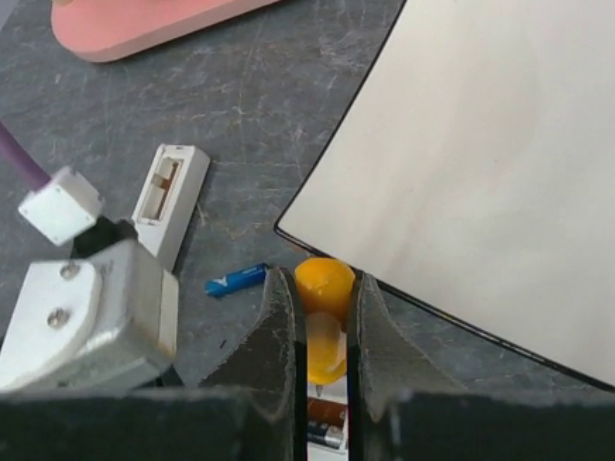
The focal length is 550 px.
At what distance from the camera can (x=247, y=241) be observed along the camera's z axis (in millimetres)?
359

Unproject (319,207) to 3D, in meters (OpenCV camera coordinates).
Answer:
(0.007, -0.013, 0.321)

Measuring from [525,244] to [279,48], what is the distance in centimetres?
23.8

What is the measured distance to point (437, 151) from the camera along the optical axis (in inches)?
12.13

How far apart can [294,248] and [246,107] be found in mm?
123

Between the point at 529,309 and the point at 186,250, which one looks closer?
the point at 529,309

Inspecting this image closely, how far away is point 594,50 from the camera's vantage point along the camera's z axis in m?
0.287

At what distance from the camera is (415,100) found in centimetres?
32.5

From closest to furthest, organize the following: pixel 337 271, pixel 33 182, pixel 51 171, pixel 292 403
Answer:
pixel 292 403 → pixel 337 271 → pixel 33 182 → pixel 51 171

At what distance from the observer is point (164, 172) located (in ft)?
1.295

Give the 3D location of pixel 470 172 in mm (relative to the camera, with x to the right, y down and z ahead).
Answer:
(89, -32, 295)

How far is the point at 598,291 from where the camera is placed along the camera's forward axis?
9.59 inches

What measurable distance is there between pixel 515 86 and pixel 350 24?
0.451 ft

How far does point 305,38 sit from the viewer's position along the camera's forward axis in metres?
0.400

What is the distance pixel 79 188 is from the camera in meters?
0.184

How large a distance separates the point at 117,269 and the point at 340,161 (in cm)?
18.4

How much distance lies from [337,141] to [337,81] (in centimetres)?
6.0

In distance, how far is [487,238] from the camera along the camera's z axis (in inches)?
10.94

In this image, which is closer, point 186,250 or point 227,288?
point 227,288

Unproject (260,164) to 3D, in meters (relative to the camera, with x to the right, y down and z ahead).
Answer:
(-0.032, -0.045, 0.378)

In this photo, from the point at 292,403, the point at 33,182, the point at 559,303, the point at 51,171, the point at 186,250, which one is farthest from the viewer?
the point at 51,171

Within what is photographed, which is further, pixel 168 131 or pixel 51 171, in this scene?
pixel 51 171

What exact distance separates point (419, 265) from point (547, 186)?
77mm
